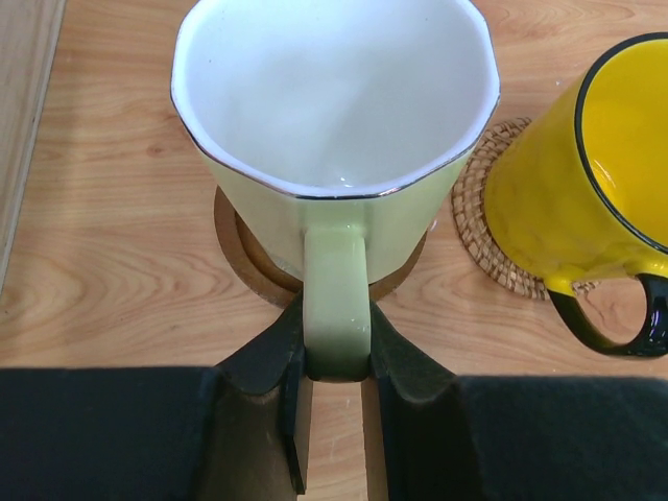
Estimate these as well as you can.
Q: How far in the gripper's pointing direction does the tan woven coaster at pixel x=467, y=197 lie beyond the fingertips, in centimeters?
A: 8.8cm
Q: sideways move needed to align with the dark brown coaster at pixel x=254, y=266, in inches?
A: Left 1.7in
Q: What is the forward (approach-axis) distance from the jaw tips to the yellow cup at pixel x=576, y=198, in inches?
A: 1.2in
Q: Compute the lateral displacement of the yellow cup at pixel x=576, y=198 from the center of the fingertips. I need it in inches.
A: Right 3.4in
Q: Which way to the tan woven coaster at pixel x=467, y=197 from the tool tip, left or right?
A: Right
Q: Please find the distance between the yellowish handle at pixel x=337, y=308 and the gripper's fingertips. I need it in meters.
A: 0.046m
